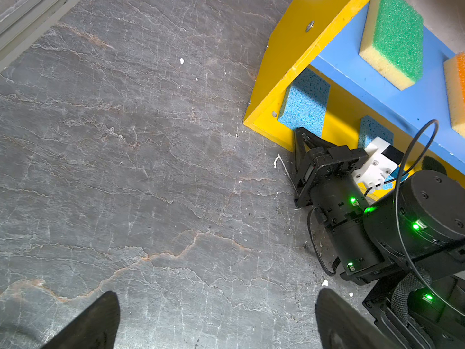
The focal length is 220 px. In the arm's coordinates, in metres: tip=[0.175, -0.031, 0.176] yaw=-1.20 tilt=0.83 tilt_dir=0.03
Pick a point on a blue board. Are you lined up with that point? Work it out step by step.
Blue board: at (411, 107)
Where the gripper would land if lowered straight down: (164, 276)
Offset right in the image: about 0.255 m
Offset up in the image: about 0.175 m
Image right, in the arm's axes = (cos(yaw), sin(yaw)) = (cos(-1.20), sin(-1.20)) = (0.362, -0.932)
Image up, in the arm's axes = (-sin(yaw), cos(yaw)) = (0.932, 0.362)
Move = offset right * image right + offset up * image up = 0.255 * (0.362, -0.932) + 0.175 * (0.932, 0.362) = (0.255, -0.174) m
Target = tip + move = (0.175, -0.031) + (0.255, -0.174) = (0.430, -0.205) m
Distance to move = sqrt(0.255^2 + (-0.174)^2) = 0.309 m
Lined up (within 0.02 m)? 0.309 >= 0.02, so no
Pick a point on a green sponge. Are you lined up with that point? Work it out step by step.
Green sponge: at (391, 42)
Where the gripper would land if lowered straight down: (164, 276)
Offset right in the image: about 0.205 m
Offset up in the image: about 0.224 m
Image right, in the arm's axes = (cos(yaw), sin(yaw)) = (cos(-1.20), sin(-1.20)) = (0.362, -0.932)
Image up, in the arm's axes = (-sin(yaw), cos(yaw)) = (0.932, 0.362)
Move = offset right * image right + offset up * image up = 0.205 * (0.362, -0.932) + 0.224 * (0.932, 0.362) = (0.283, -0.110) m
Target = tip + move = (0.175, -0.031) + (0.283, -0.110) = (0.458, -0.141) m
Distance to move = sqrt(0.283^2 + (-0.110)^2) = 0.304 m
Lined up (within 0.02 m)? 0.304 >= 0.02, so no
